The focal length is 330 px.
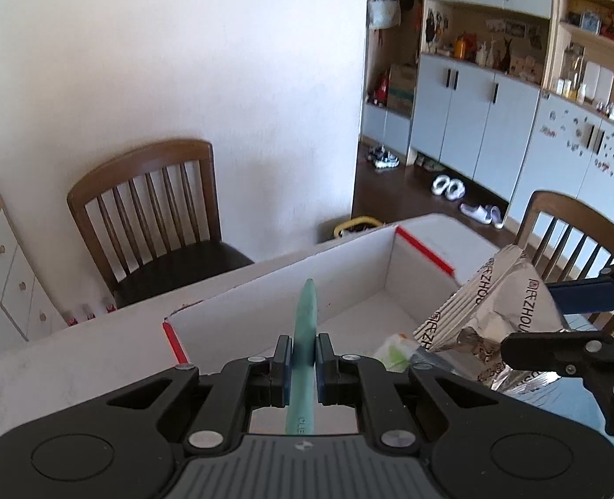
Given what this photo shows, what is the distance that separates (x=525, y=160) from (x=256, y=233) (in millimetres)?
1690

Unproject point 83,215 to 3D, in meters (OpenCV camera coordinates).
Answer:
(-0.590, -0.097, 0.722)

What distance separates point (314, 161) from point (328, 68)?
14.24 inches

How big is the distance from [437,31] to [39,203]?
267.3 cm

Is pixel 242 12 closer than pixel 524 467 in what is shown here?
No

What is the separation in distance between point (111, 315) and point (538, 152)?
215.8cm

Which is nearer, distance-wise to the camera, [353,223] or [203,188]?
[203,188]

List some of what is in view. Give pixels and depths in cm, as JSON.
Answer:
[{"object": "teal pen-like stick", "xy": [304, 336], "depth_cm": 13.8}, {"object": "table", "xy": [43, 367], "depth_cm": 30.9}]

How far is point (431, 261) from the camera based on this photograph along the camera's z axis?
1.123 feet

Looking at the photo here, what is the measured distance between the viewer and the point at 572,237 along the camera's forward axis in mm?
1488

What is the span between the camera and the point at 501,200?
1.99 meters

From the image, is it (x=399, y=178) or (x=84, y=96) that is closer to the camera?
(x=84, y=96)

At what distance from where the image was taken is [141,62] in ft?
2.32

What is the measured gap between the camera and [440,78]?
6.586ft

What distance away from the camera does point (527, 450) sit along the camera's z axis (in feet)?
0.15

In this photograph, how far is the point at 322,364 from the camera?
0.338ft

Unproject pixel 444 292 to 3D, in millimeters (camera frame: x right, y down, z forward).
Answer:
(153, 47, 340)

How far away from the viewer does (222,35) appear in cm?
77.8
